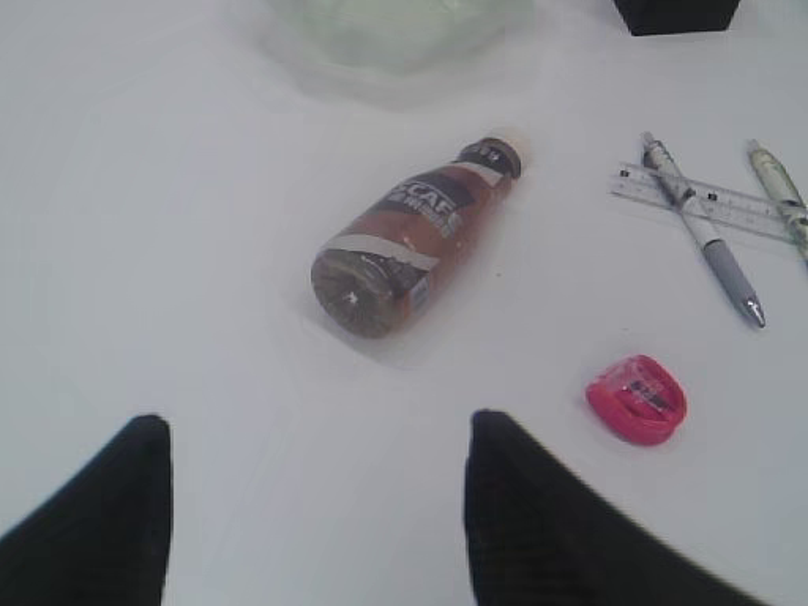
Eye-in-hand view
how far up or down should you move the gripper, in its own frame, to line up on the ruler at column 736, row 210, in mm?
Down 60 mm.
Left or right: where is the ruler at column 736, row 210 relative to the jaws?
Right.
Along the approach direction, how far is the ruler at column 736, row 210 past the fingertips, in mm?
Roughly 332 mm.
